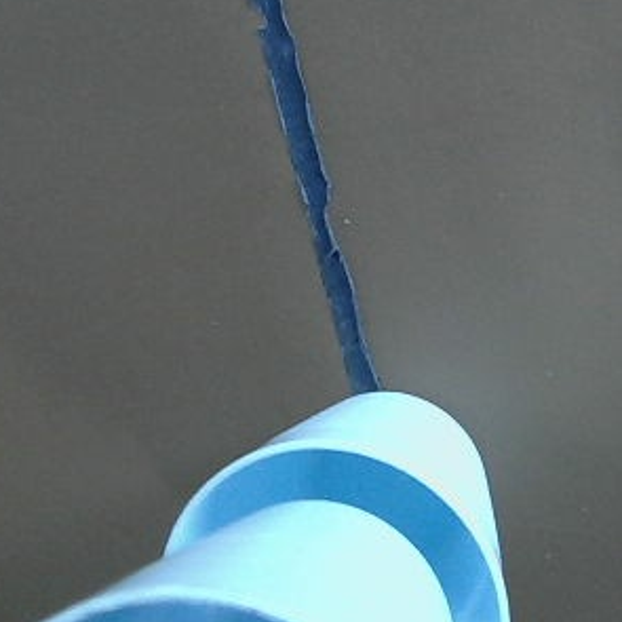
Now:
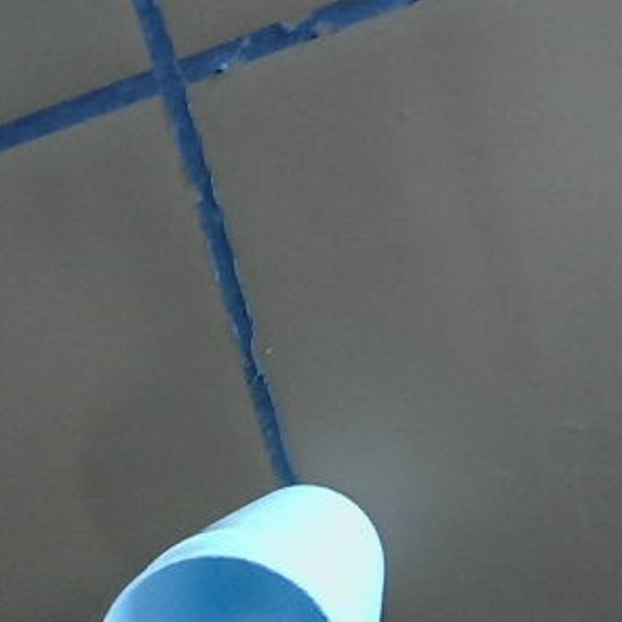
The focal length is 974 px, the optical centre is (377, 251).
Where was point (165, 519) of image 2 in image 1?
[208, 430]
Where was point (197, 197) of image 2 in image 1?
[260, 21]
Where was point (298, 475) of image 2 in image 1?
[379, 379]
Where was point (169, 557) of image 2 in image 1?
[235, 469]
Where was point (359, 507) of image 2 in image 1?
[457, 421]
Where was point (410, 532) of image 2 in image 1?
[518, 455]
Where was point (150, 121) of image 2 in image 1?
out of view
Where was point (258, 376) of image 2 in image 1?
[332, 254]
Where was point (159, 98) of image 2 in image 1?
out of view
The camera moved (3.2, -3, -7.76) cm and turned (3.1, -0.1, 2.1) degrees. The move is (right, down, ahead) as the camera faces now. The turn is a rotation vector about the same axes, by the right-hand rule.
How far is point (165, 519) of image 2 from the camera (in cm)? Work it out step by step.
Same point in image 1: (208, 430)
Lens distortion: small
With the camera's turn undone = (208, 430) rotated by (-3.1, 0.1, -2.1) degrees = (216, 491)
Shift in x = 216 - 165 = 51 px
Pixels from centre = 216 - 377 = -161 px
Depth = (focal length · move right - pixels from centre · move ahead) / shift = (974 · 3.2 - (-161) · (-7.76)) / 51 = (3116.8 - 1249.36) / 51 = 1867.44 / 51 = 36.6 cm
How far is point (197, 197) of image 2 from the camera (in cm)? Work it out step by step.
Same point in image 1: (260, 21)
Lens distortion: small
With the camera's turn undone = (260, 21) rotated by (-3.1, 0.1, -2.1) degrees = (256, 80)
Shift in y = 80 - 197 = -117 px
Pixels from centre = 80 - 251 = -171 px
Depth = (focal length · move down - pixels from centre · move ahead) / shift = (974 · (-3) - (-171) · (-7.76)) / (-117) = (-2922 - 1326.96) / (-117) = -4248.96 / (-117) = 36.3 cm
